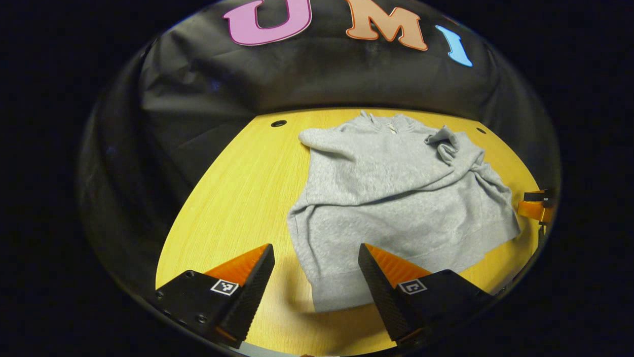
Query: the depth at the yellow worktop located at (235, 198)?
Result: ~26.4 centimeters
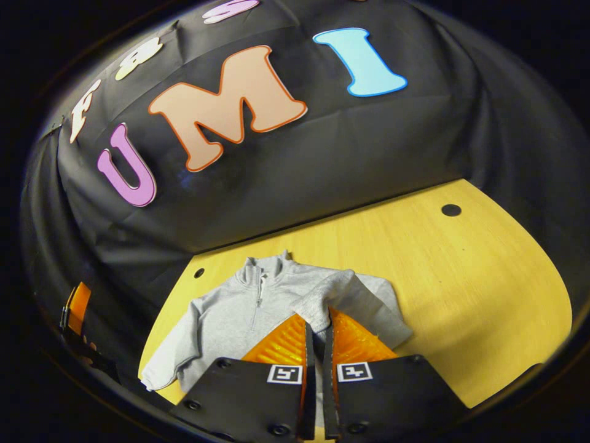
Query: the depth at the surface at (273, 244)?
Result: ~63.3 centimeters
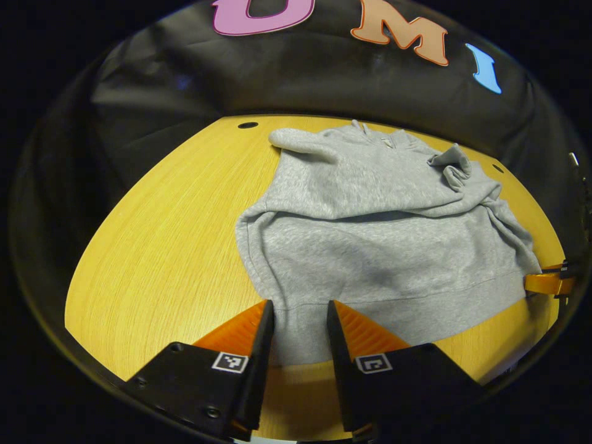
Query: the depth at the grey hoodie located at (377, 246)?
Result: ~17.1 centimeters
